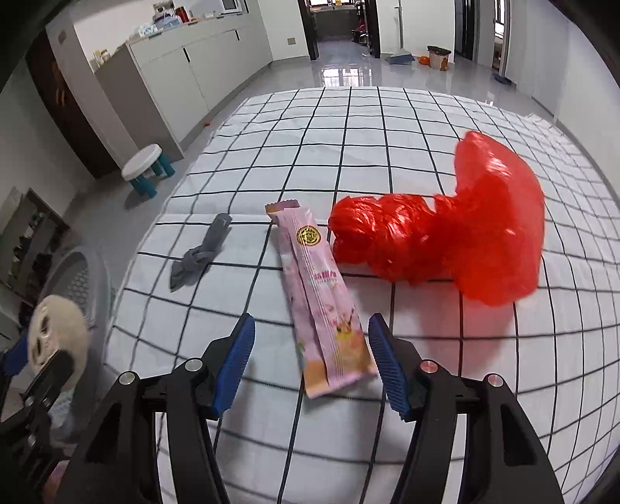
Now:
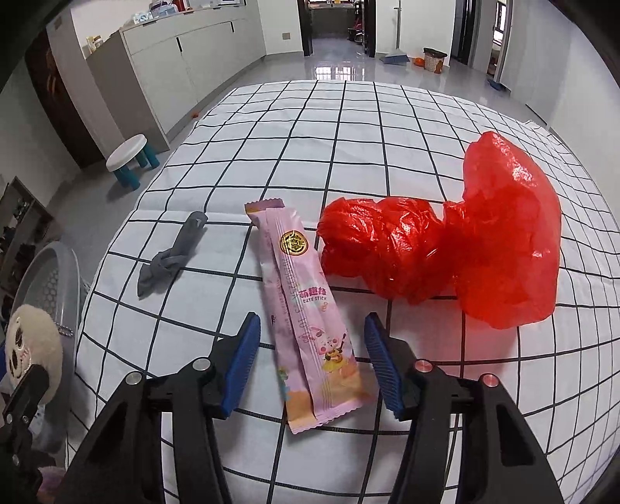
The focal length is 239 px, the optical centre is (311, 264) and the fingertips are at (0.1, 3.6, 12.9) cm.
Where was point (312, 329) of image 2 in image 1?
[325, 306]
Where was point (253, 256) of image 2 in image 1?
[274, 249]
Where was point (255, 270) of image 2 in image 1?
[276, 261]
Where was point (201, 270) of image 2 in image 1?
[227, 263]
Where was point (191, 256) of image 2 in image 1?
[218, 251]
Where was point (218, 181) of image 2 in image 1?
[239, 186]
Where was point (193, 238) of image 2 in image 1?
[220, 236]
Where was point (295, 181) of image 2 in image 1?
[308, 184]
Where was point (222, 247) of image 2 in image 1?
[246, 243]
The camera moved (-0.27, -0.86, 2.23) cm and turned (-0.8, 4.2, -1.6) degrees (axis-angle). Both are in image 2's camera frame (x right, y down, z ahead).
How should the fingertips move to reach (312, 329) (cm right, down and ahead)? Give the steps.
In image 1: (325, 306)
Lens distortion: small
With the camera's turn undone = (325, 306) rotated by (0.8, -4.2, 1.6) degrees = (306, 303)
Shift in y = 303 - 329 = -26 px
Pixels from centre = 303 - 264 = 39 px
Depth = (focal length * move down - pixels from centre * move ahead) / shift = (239 * (-0.86) - 39 * 2.23) / (-26) = (-205.54 - 86.97) / (-26) = -292.51 / (-26) = 11.3 cm
Right of the camera = (x - centre x) * depth / focal length = (312 - 311) * 11.3 / 239 = 0.0 cm
Down from the camera = (y - centre y) * depth / focal length = (329 - 264) * 11.3 / 239 = 3.1 cm
Offset = (right, down, depth) - fingertips = (0.0, 3.1, 11.3) - (0.1, 3.6, 12.9) = (-0.1, -0.5, -1.6) cm
Between the fingers? yes
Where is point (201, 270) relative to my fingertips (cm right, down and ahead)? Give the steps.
In image 1: (227, 263)
Lens distortion: small
With the camera's turn undone = (227, 263) rotated by (0.8, -4.2, 1.6) degrees = (207, 257)
Shift in y = 257 - 270 = -13 px
Pixels from centre = 257 - 264 = -7 px
Depth = (focal length * move down - pixels from centre * move ahead) / shift = (239 * (-0.86) - (-7) * 2.23) / (-13) = (-205.54 - (-15.61)) / (-13) = -189.93 / (-13) = 14.6 cm
Right of the camera ~ -7.3 cm
Down from the camera ~ 0.4 cm
Offset = (right, down, depth) - fingertips = (-7.3, 0.4, 14.6) - (0.1, 3.6, 12.9) = (-7.4, -3.2, 1.7) cm
Between the fingers? no
